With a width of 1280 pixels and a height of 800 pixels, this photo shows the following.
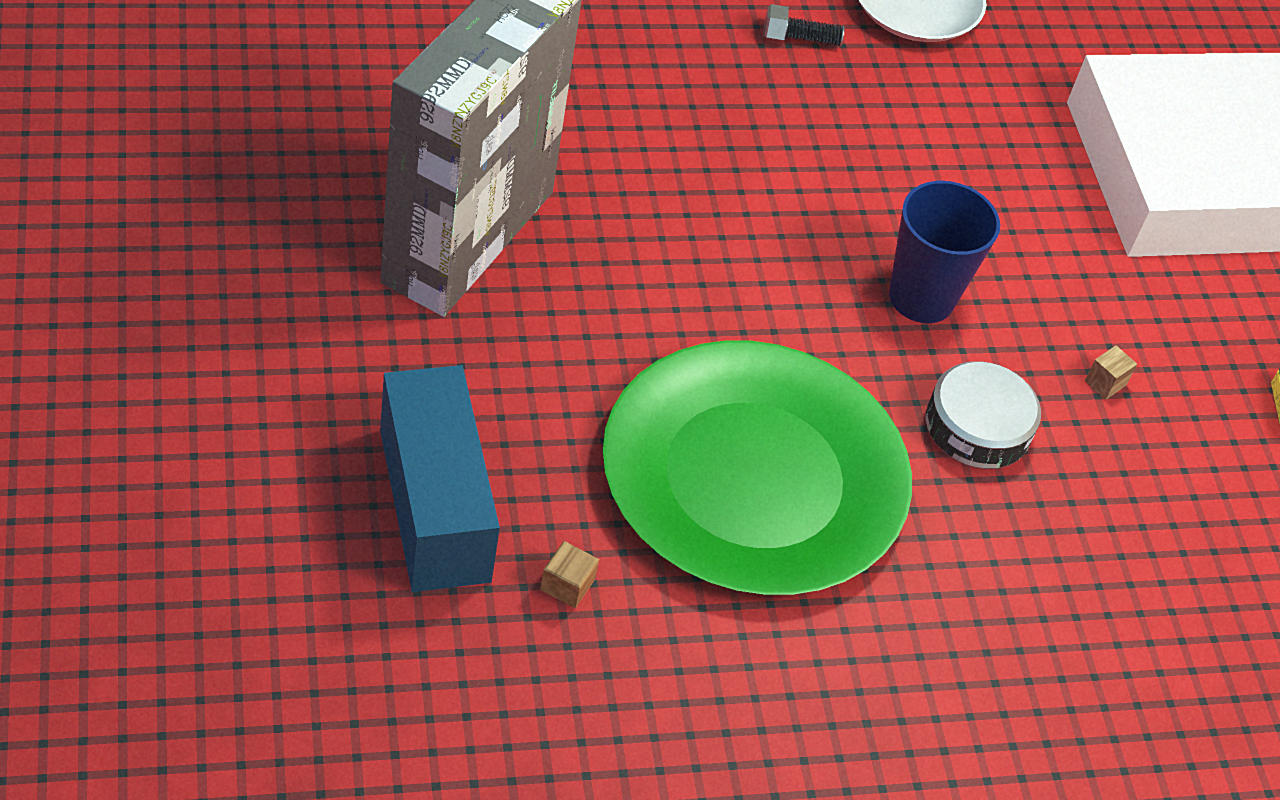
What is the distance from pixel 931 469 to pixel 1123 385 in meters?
0.19

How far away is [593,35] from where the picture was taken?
188.0cm

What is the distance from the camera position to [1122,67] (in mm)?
1861

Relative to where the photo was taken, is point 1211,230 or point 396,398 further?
point 1211,230

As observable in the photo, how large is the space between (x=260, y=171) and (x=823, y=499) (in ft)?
1.76

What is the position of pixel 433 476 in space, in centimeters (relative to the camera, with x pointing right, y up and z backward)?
(-14.4, -5.3, -147.9)

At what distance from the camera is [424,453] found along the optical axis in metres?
1.49

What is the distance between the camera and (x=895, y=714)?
1493mm

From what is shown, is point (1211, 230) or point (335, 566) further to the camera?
point (1211, 230)

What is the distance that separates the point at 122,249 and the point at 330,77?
0.844 ft

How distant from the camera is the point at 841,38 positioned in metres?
1.89

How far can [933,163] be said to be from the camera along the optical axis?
183.9cm

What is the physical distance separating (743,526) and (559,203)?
0.34m

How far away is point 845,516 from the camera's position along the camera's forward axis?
1.58m

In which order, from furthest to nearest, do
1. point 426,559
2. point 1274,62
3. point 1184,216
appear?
point 1274,62 → point 1184,216 → point 426,559

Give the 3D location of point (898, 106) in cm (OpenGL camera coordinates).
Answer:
(22.9, 26.0, -187.8)

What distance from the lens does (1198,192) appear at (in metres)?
1.78
